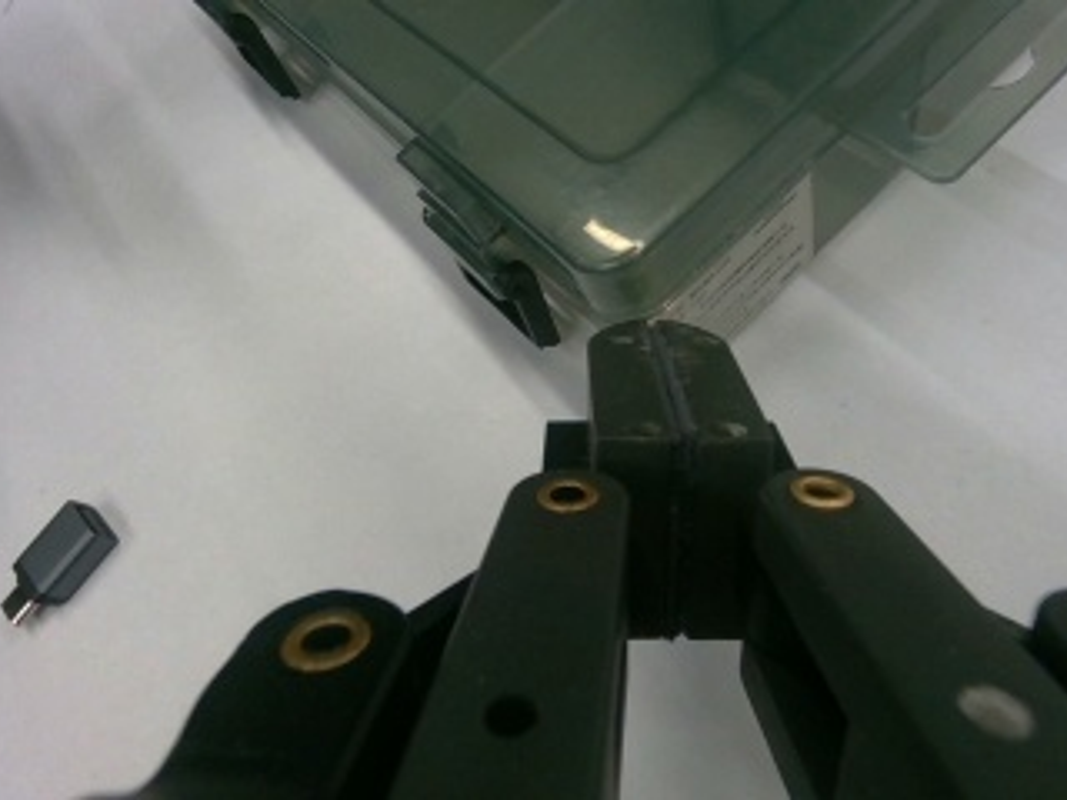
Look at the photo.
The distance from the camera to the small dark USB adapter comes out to 0.16 meters.
